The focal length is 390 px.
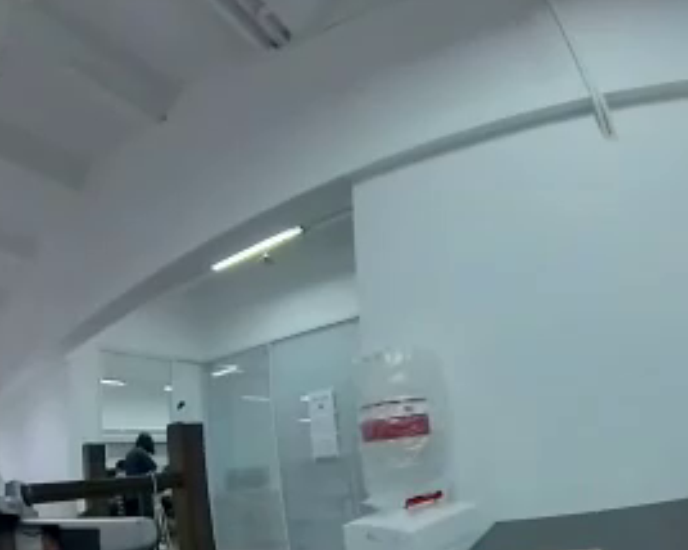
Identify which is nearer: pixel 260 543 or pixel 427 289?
pixel 427 289

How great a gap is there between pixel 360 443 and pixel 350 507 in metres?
2.686

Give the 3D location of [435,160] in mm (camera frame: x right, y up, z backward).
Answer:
(310, 425, -1446)

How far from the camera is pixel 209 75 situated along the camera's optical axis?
2.748 m

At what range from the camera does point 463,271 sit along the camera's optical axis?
122.9 centimetres

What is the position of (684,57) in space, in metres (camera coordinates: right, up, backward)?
(1.036, 0.844, -0.985)

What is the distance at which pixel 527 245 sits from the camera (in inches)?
44.43

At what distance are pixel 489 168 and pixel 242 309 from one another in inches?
146.28

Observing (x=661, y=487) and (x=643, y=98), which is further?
(x=643, y=98)

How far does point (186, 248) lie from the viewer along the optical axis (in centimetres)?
216.1

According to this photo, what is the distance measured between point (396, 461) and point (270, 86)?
6.717 ft

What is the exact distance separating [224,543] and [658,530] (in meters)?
4.775

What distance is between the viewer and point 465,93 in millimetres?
1424

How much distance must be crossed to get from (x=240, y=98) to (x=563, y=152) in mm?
1856

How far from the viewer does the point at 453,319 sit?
1.196 meters

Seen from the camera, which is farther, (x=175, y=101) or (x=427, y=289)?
(x=175, y=101)

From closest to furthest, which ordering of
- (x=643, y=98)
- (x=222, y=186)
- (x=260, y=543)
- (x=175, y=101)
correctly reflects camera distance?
(x=643, y=98), (x=222, y=186), (x=175, y=101), (x=260, y=543)

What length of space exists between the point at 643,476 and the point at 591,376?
1.044 ft

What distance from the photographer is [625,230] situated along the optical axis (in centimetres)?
96.1

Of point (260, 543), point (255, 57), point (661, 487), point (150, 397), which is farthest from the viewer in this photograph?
point (150, 397)

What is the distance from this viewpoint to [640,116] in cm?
104.7

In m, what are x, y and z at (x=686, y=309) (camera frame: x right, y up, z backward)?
(0.894, -0.040, -0.784)

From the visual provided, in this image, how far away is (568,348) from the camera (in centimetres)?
95.1
